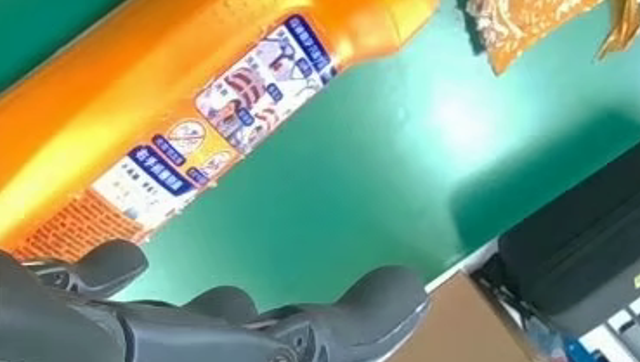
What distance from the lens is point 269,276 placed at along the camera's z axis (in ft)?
1.896

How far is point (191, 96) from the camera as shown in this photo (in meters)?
0.266

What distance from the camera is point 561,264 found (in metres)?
0.805

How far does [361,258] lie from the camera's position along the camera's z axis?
648 millimetres

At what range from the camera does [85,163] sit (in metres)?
0.262

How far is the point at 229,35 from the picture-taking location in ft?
0.863

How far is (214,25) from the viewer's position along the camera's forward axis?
0.261 m

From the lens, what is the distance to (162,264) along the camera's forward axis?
0.473m
